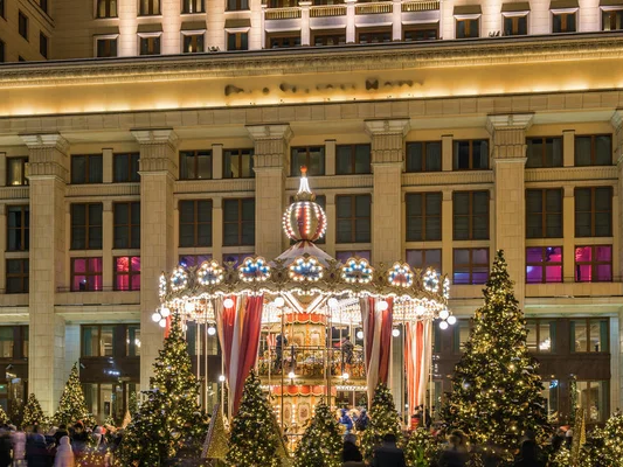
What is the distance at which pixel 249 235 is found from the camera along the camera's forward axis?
48.7 metres

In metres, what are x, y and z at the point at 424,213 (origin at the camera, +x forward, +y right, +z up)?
(47.77, 4.89, 0.88)

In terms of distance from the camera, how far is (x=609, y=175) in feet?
152

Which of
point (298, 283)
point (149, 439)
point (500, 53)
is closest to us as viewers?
point (149, 439)

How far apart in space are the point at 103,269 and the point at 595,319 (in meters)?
21.7

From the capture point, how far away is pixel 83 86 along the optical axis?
4877 centimetres

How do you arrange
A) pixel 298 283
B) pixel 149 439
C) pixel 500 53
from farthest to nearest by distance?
1. pixel 500 53
2. pixel 298 283
3. pixel 149 439

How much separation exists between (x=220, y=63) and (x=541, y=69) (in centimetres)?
1363

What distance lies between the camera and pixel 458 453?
1776 centimetres

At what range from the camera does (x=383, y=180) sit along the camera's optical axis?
46933mm

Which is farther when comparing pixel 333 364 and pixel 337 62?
pixel 337 62

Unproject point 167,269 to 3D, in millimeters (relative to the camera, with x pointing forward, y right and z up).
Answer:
(48385, -6277, -1556)

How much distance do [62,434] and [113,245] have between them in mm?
26157

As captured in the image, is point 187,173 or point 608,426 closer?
point 608,426

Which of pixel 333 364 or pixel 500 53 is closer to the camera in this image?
pixel 333 364

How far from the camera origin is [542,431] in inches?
926

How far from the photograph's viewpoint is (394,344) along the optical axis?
4840 cm

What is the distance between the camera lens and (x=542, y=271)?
4705cm

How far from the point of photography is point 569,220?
46702 millimetres

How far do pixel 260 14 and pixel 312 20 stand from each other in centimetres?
257

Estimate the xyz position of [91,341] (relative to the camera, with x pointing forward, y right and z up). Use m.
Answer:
(51.39, -10.19, -5.01)

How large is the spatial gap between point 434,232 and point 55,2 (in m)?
23.0

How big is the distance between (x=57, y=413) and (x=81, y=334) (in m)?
9.08
